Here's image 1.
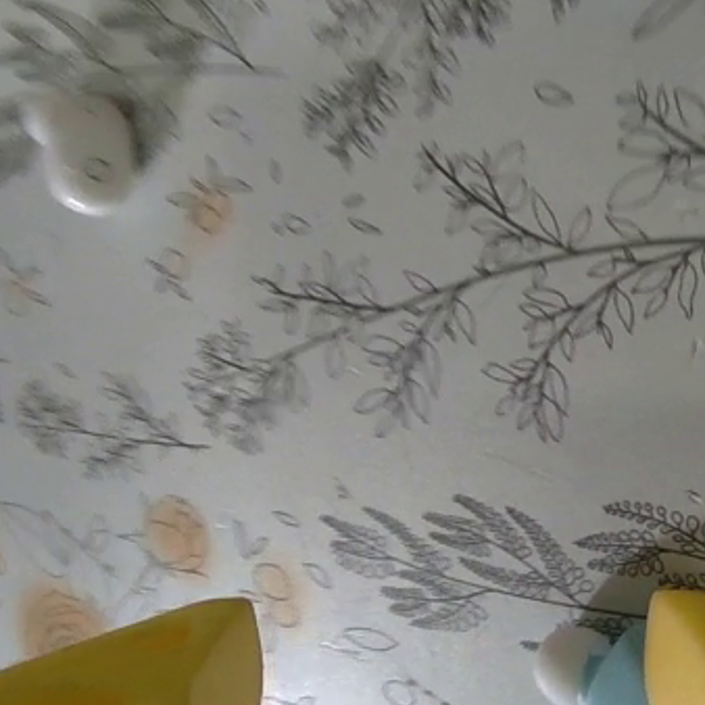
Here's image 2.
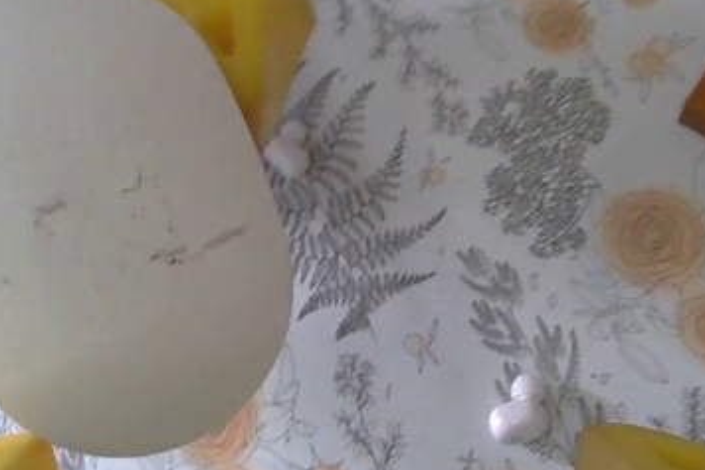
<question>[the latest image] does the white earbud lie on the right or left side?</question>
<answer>right</answer>
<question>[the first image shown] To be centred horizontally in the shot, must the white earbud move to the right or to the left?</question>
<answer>right</answer>
